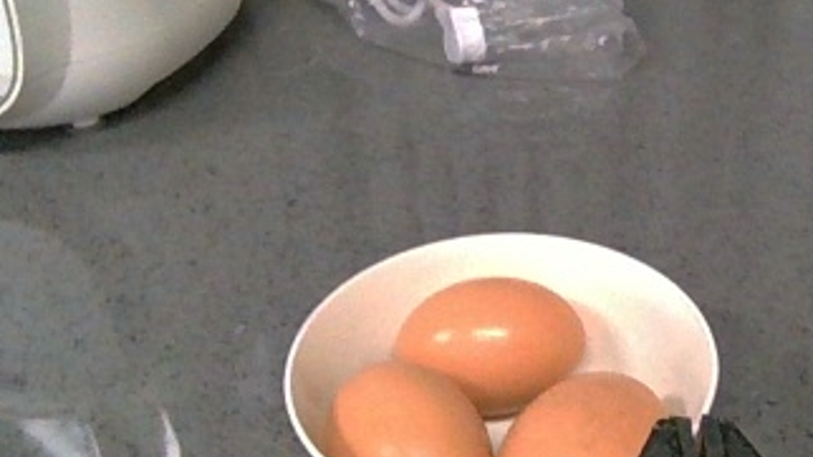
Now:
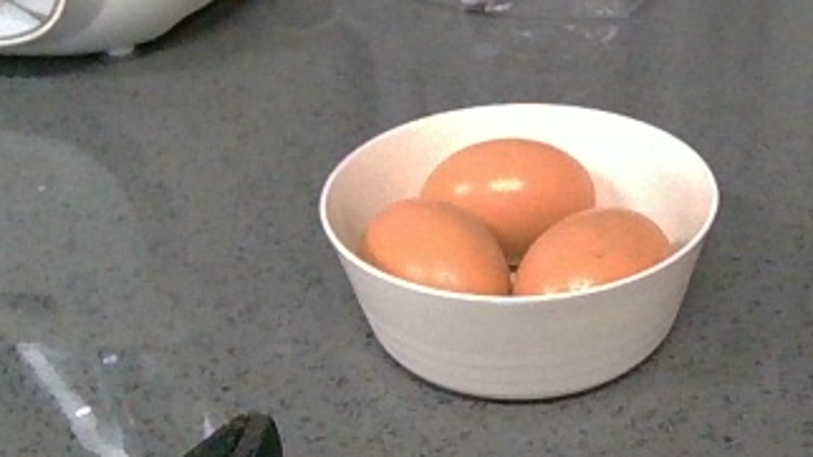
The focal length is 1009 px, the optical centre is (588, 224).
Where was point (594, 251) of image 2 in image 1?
[582, 440]
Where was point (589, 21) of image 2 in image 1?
[581, 83]
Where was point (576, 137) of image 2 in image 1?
[564, 272]
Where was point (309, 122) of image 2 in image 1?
[282, 214]
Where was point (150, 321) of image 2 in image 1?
out of view
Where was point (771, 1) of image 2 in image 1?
[772, 57]
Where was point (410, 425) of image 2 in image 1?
out of view
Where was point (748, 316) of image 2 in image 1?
out of view
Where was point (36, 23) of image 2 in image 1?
out of view
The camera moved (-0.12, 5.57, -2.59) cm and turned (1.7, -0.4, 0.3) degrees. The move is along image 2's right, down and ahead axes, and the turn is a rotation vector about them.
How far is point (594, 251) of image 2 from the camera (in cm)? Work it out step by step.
In image 1: (582, 440)
Lens distortion: small
Without the rotation = (582, 440) rotated by (-1.7, 0.4, -0.3) degrees = (590, 472)
Parallax in y = 472 − 251 = 221 px
Pixels from centre = 472 − 224 = 248 px
Depth = (focal length × move down − pixels from centre × move ahead) ÷ parallax = (1009 × 5.57 − 248 × (-2.59)) ÷ 221 = (5620.13 − (-642.32)) ÷ 221 = 6262.45 ÷ 221 = 28.3 cm
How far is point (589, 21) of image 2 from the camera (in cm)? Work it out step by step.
In image 1: (581, 83)
Lens distortion: small
Without the rotation = (581, 83) rotated by (-1.7, 0.4, -0.3) degrees = (587, 113)
Parallax in y = 113 − 21 = 92 px
Pixels from centre = 113 − 224 = -111 px
Depth = (focal length × move down − pixels from centre × move ahead) ÷ parallax = (1009 × 5.57 − (-111) × (-2.59)) ÷ 92 = (5620.13 − 287.49) ÷ 92 = 5332.64 ÷ 92 = 58.0 cm
